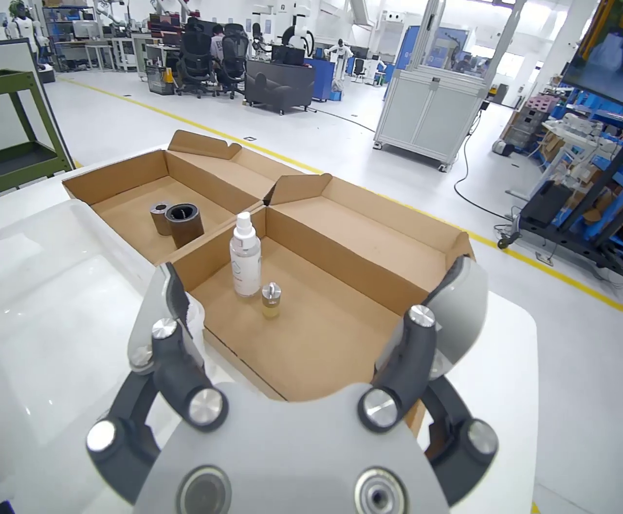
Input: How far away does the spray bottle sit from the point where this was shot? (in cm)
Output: It's roughly 29.7 cm from the lens.
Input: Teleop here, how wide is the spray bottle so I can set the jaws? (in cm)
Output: 3.8 cm or so.
